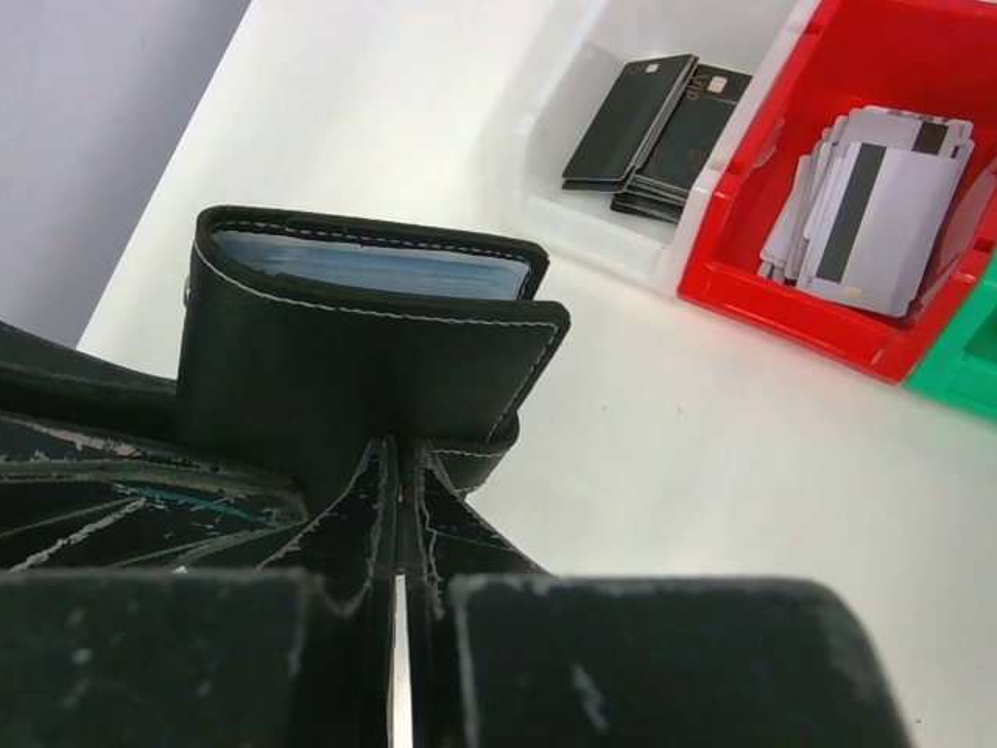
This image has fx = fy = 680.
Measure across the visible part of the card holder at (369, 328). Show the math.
Real size ≈ 7.0 cm
Edges: (183, 346), (533, 383)
Size in pixels = sqrt((533 - 183)^2 + (383 - 346)^2) = 352 px
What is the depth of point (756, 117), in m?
0.350
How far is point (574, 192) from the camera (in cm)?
45.7
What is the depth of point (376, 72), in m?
0.548
